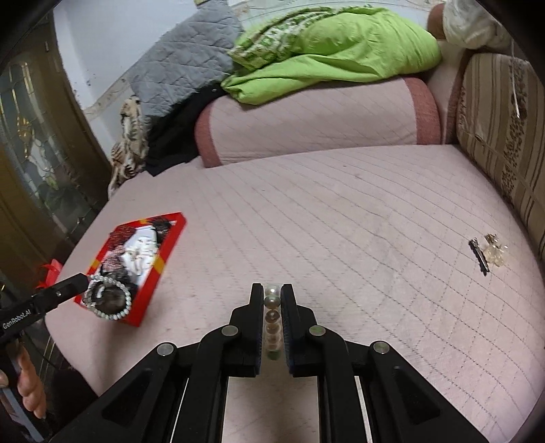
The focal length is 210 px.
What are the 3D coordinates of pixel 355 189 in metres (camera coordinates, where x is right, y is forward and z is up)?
(0.165, 0.369, 0.088)

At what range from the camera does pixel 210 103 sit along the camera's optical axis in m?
0.62

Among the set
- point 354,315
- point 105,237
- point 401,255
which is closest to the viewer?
point 354,315

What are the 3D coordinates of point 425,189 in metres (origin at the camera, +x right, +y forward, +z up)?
(0.302, 0.313, 0.088)

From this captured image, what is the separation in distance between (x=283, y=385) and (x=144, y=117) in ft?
3.20

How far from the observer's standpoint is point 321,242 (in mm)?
313

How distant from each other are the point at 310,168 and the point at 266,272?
0.920ft

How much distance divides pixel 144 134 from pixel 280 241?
82.7 centimetres

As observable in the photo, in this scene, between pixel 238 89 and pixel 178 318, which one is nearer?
pixel 178 318

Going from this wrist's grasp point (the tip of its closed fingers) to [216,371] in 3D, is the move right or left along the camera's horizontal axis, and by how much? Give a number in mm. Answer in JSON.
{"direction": "left", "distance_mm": 18}

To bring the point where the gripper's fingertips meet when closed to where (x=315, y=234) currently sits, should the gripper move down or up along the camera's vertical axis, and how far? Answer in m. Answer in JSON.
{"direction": "up", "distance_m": 0.037}

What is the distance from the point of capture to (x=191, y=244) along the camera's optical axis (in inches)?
15.38

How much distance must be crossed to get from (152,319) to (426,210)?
0.49 metres

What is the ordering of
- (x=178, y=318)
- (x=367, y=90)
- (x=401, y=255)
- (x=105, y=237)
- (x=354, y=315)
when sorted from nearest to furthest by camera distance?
(x=354, y=315) → (x=401, y=255) → (x=178, y=318) → (x=367, y=90) → (x=105, y=237)

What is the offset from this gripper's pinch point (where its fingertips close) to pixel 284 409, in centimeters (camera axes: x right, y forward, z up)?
(1.5, 3.2, -14.5)

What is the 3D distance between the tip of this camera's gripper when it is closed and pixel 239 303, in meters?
0.16

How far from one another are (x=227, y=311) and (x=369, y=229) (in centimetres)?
24.2

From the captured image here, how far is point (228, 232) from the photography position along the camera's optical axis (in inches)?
15.15

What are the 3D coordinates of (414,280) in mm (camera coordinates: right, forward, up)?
(186, 217, -58)

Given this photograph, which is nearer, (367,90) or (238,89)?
(367,90)

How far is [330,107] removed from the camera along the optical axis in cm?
47.0

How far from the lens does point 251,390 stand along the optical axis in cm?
18.4

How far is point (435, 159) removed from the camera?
37.1 cm

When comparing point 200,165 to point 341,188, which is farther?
point 200,165

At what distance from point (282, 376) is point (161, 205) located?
54.8 centimetres

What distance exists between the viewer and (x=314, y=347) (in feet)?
0.23

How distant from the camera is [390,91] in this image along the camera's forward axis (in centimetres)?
40.0
